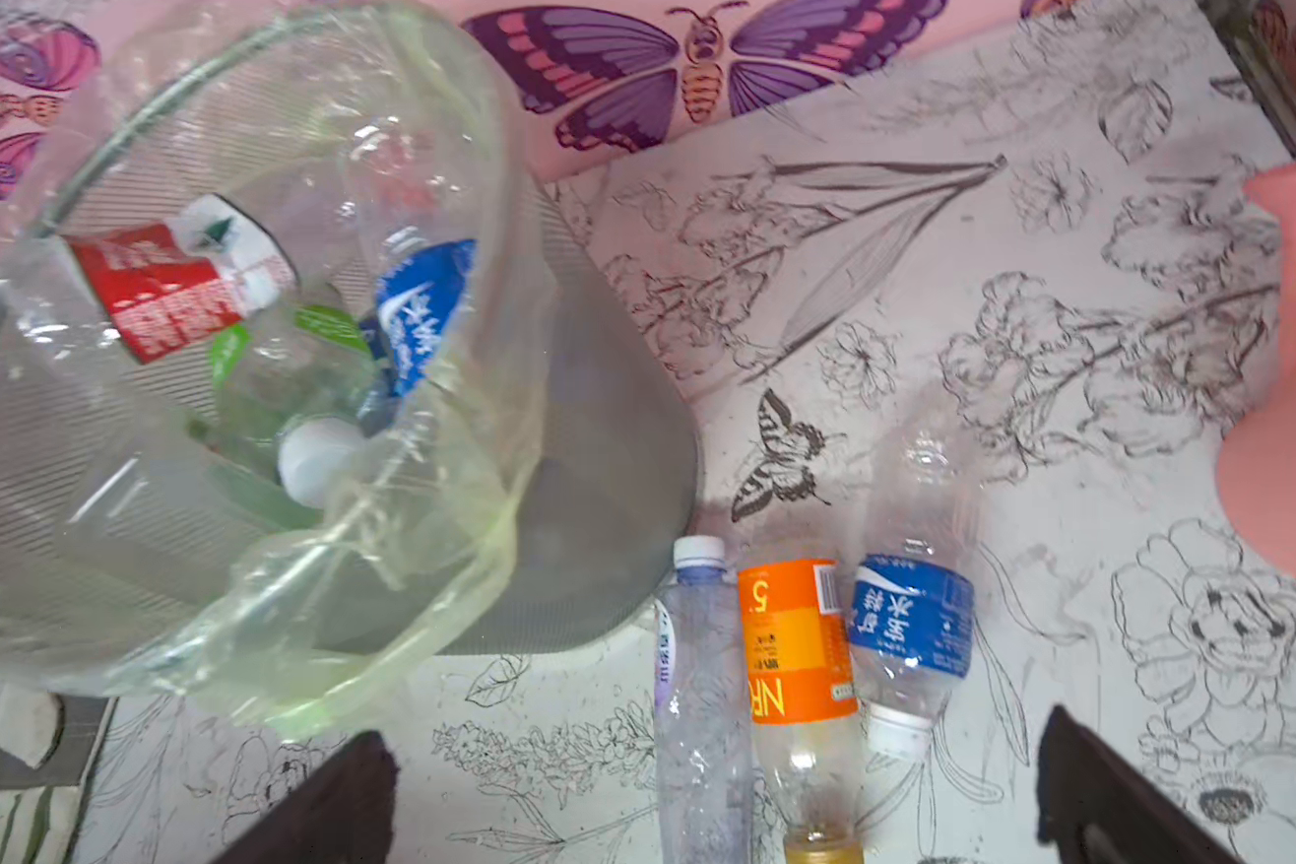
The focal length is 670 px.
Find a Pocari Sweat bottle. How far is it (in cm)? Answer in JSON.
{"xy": [913, 599], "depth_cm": 34.1}
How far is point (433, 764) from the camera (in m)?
0.45
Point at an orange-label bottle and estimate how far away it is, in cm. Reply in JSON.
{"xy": [795, 644], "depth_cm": 35.4}
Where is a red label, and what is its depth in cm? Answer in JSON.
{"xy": [164, 292], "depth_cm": 26.4}
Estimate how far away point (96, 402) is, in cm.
31.2
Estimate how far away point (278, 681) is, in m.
0.22
